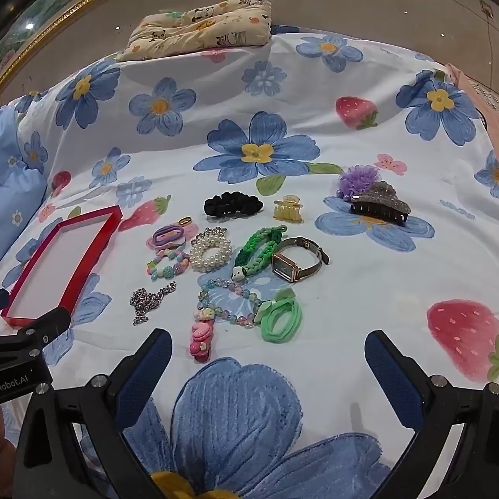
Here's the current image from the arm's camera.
<question>Where should a robot be, left or right of the purple pom-pom, to pull it away from the side edge of the picture it's nearest?
A) left
B) right</question>
<answer>A</answer>
<question>To start with the rightmost of the two items in the image, which should the arm pick up, the pink clip at <200, 339> or the watch?
A) the pink clip
B) the watch</question>
<answer>B</answer>
<question>Suppose the pink clip at <200, 339> and the black scrunchie were shifted, keeping their distances from the camera, so it looked straight through both. Which would be at the back, the pink clip at <200, 339> or the black scrunchie?
A) the black scrunchie
B) the pink clip</question>
<answer>A</answer>
<question>Which direction, right or left in the image, do you nudge the pink clip at <200, 339> to move it farther from the small yellow clip at <288, 209>?
A) left
B) right</question>
<answer>A</answer>
<question>If image x increased to the left instead, would the x of the black scrunchie minus the x of the purple pom-pom be positive or negative?
A) negative
B) positive</question>
<answer>B</answer>
